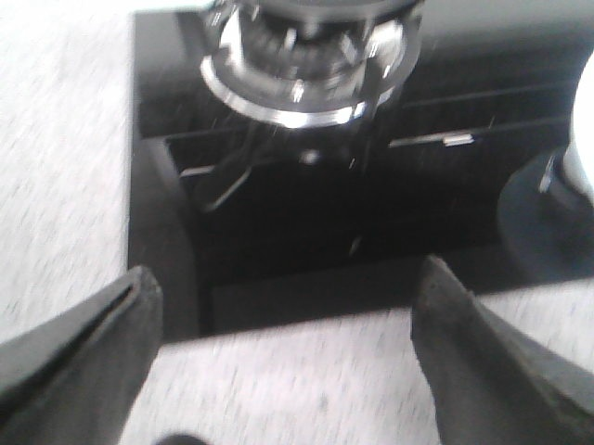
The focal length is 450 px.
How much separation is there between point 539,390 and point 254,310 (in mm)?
217

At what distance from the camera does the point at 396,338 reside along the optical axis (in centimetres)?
26.4

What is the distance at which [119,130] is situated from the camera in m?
0.35

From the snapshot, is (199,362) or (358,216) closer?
(199,362)

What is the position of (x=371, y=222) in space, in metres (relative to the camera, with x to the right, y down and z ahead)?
(0.049, 0.013, 0.302)

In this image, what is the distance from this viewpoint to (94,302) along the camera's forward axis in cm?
8.7

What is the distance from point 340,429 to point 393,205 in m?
0.14

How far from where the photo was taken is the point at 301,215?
1.003 feet

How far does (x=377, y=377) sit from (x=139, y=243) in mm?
169

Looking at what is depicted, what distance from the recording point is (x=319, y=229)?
30.0 centimetres

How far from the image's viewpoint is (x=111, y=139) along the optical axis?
0.35 metres

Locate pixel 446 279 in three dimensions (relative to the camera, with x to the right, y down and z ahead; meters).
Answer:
(0.032, 0.017, 0.099)

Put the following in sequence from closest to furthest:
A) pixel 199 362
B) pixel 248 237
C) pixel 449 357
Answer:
pixel 449 357
pixel 199 362
pixel 248 237

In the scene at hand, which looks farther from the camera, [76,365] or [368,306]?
[368,306]

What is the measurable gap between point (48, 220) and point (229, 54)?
183 mm

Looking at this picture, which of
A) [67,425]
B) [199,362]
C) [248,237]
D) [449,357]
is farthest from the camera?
[248,237]

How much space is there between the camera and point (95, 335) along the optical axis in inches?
3.11

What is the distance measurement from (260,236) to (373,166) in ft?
0.32

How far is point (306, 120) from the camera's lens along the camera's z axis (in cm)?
34.4

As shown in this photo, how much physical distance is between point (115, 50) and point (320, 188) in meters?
0.23

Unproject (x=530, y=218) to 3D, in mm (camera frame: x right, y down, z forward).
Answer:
(152, 11, 300)

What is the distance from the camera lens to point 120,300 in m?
0.09

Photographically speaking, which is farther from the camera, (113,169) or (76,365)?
(113,169)
